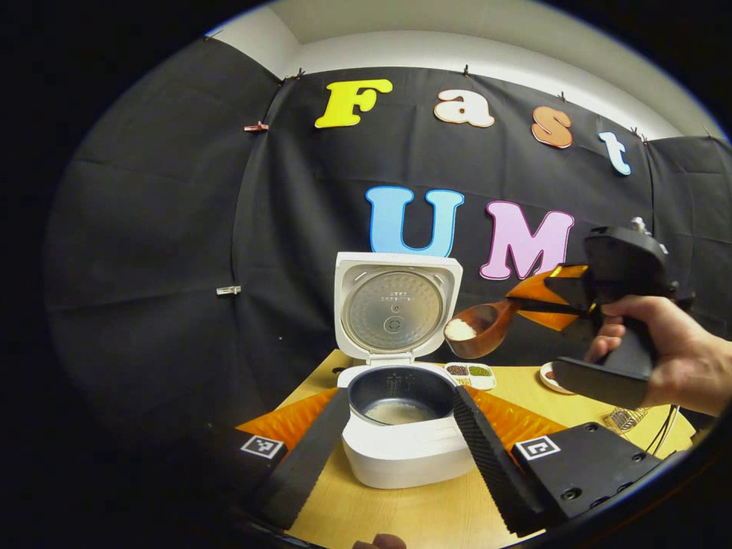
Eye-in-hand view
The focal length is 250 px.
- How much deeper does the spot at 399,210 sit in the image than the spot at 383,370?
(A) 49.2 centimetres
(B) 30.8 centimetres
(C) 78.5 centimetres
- (B)
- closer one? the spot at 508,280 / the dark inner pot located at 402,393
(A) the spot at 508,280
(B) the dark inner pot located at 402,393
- (B)
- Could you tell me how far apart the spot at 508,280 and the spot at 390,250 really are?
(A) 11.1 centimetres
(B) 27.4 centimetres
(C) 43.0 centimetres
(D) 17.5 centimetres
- (C)
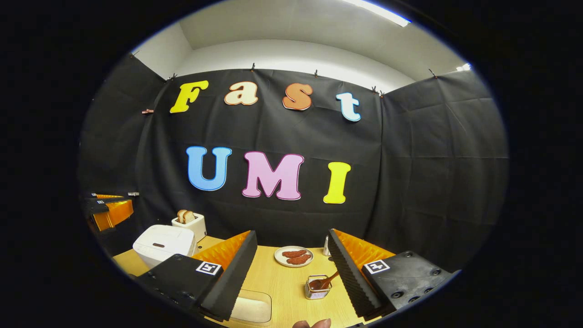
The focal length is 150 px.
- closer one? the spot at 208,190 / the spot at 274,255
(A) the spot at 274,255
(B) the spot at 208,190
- (A)
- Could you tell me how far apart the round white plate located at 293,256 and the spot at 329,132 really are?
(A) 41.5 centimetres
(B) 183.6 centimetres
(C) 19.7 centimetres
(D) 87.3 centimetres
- (D)
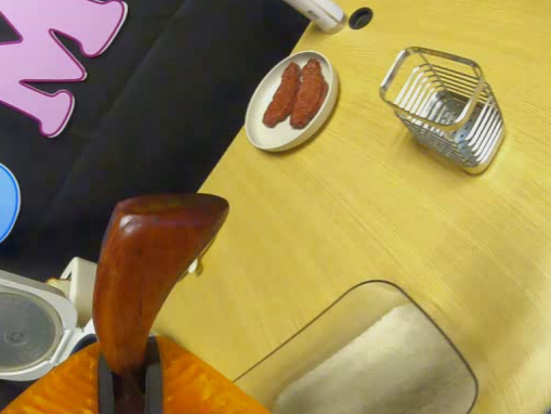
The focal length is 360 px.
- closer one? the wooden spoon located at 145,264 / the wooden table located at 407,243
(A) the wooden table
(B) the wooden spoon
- (B)
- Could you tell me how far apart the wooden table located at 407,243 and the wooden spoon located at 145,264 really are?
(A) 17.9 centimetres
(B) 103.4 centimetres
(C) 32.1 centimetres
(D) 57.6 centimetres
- (C)
